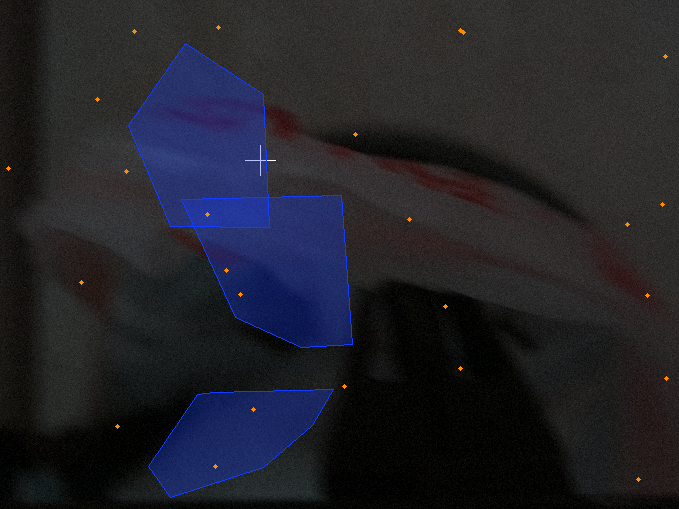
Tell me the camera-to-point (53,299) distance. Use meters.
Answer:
0.655 meters
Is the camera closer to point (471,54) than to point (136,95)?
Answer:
Yes
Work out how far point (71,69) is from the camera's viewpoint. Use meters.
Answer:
0.601 meters
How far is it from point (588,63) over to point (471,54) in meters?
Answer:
0.099 meters
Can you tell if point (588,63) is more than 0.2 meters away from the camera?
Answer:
Yes
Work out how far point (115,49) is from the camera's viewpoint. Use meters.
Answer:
0.572 meters
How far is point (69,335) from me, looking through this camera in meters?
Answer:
0.647 meters
